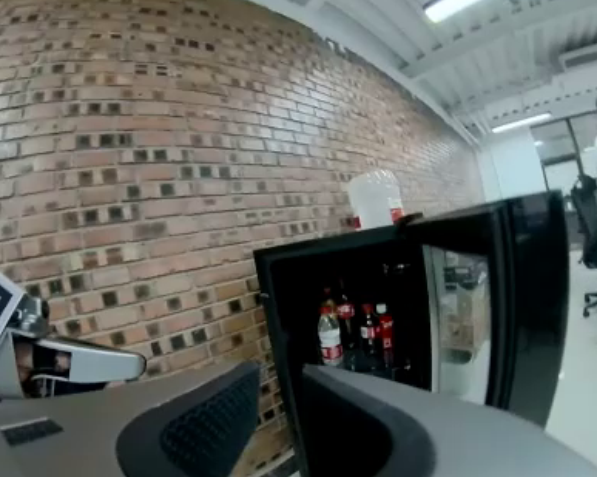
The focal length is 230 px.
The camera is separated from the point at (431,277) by 0.41 m.
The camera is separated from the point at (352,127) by 1.39 m.
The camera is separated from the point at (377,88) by 1.73 m.
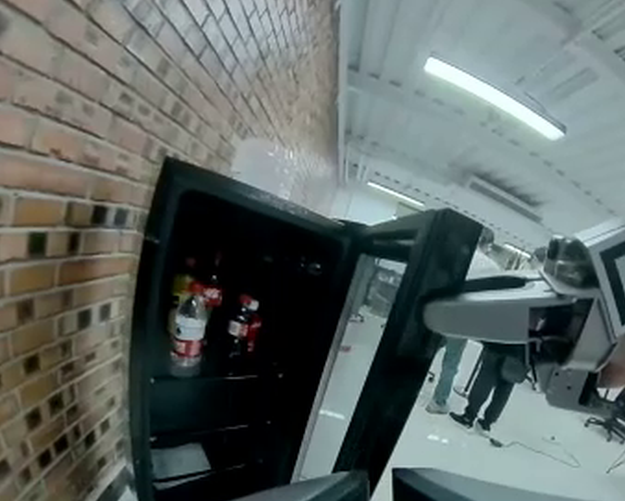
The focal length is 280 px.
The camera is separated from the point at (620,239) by 0.11 m.
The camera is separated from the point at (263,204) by 0.46 m.
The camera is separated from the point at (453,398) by 2.32 m.
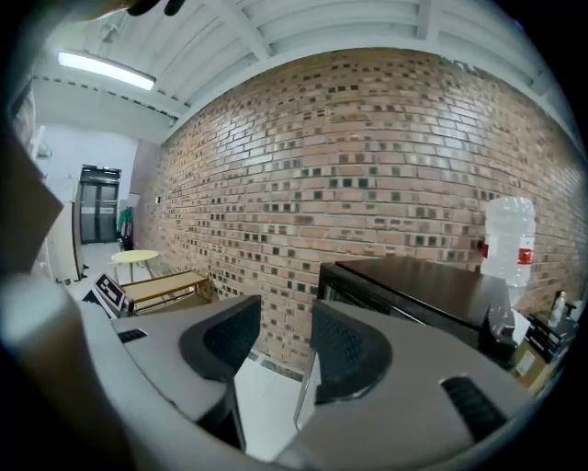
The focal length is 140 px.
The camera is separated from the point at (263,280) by 0.82 m.
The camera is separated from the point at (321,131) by 0.65 m.
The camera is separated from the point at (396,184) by 0.52 m.
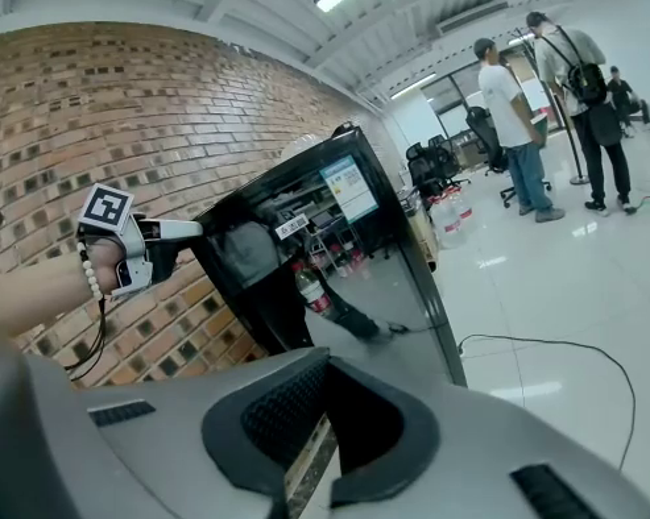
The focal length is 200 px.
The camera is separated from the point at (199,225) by 0.31 m.
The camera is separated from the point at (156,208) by 0.53 m.
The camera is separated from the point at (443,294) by 1.31 m.
